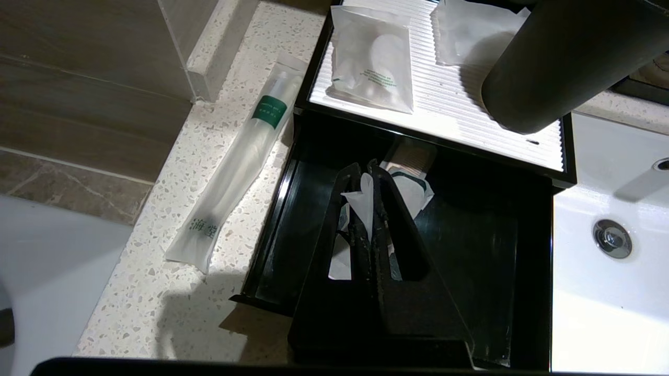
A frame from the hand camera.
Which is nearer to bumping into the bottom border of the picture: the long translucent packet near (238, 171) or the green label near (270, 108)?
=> the long translucent packet
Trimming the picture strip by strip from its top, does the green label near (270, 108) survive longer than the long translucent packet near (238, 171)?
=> no
